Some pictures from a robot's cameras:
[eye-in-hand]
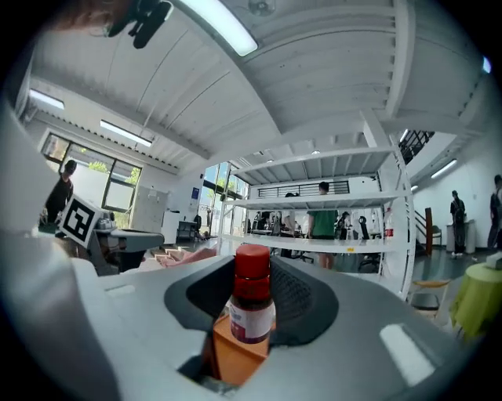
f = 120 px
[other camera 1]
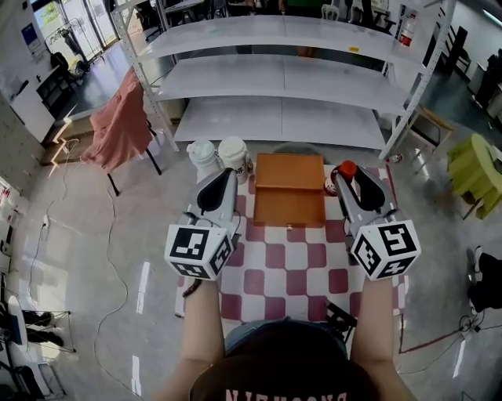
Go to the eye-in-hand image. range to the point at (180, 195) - 3.82 meters
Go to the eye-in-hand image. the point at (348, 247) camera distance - 0.71 meters
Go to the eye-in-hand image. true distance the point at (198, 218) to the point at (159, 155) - 2.59 meters
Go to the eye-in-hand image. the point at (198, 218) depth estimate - 4.25 meters
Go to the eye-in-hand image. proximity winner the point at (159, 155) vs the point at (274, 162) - the point at (274, 162)
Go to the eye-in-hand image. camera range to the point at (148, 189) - 2.59 meters
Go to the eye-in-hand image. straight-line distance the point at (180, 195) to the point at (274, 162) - 3.84 meters
